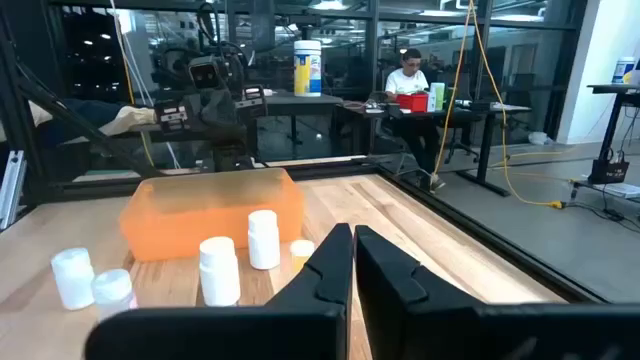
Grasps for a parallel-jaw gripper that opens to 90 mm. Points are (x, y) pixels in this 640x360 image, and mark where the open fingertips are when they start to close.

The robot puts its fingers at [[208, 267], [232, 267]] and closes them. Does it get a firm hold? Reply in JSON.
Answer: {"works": false, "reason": "too_narrow"}

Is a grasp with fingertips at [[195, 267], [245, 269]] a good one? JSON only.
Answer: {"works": true}

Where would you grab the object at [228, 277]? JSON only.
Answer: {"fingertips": [[190, 274], [246, 264]]}

